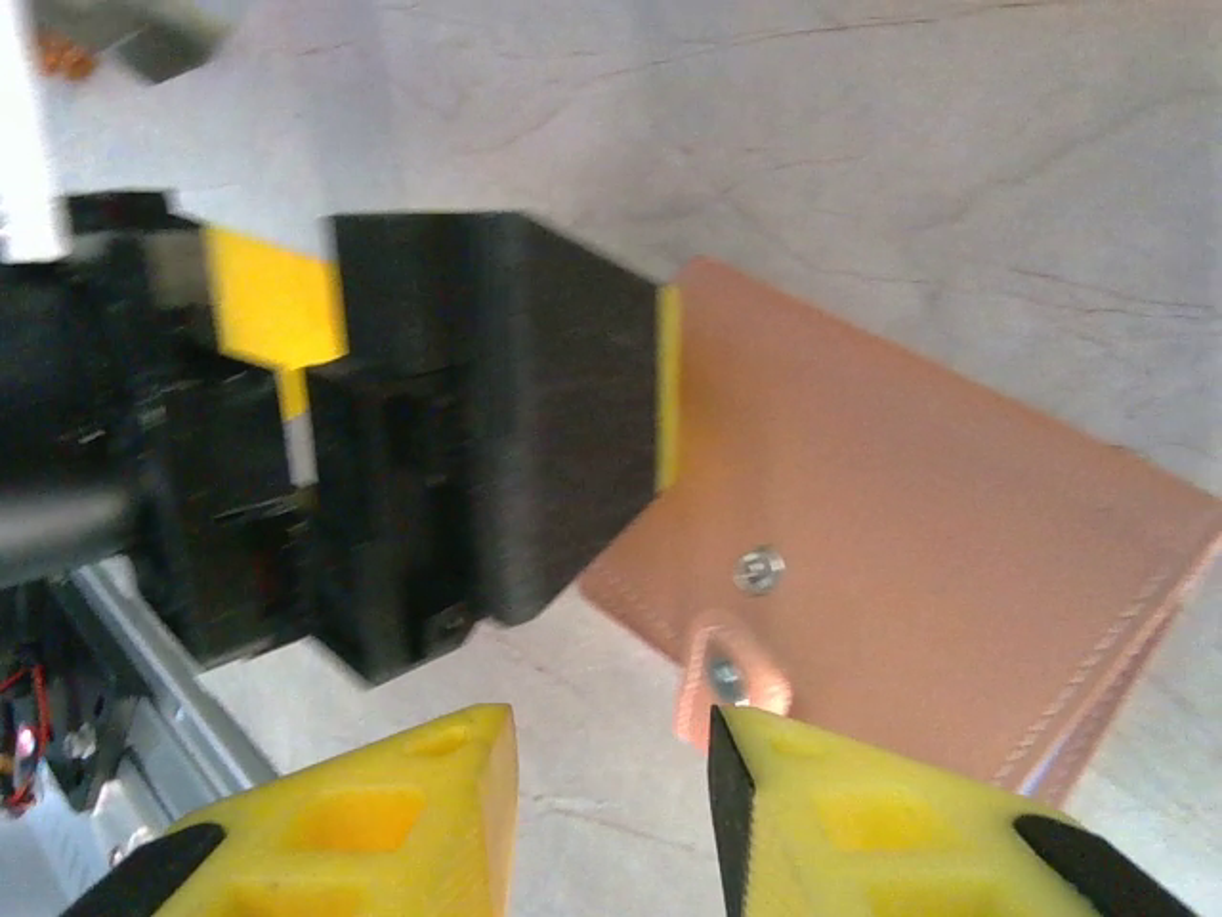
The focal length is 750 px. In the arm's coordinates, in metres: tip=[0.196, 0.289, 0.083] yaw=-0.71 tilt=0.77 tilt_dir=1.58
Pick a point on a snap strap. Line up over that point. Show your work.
Snap strap: pixel (722, 673)
Where the gripper would land: (759, 680)
Gap right in the image ≈ -0.007 m
Gap up in the image ≈ 0.001 m
Image right, in the arm's axes = (cos(yaw), sin(yaw)) = (cos(-0.71), sin(-0.71)) = (0.758, -0.652)
Image up, in the arm's axes = (-sin(yaw), cos(yaw)) = (0.652, 0.758)
Move = gap right * image right + gap up * image up = -0.007 * (0.758, -0.652) + 0.001 * (0.652, 0.758) = (-0.005, 0.005) m
New position = tip + move = (0.196, 0.289) + (-0.005, 0.005) = (0.191, 0.294) m
Length of the move = sqrt((-0.005)^2 + 0.005^2) = 0.007 m
Already lined up (within 0.02 m)? 0.007 < 0.02, so yes
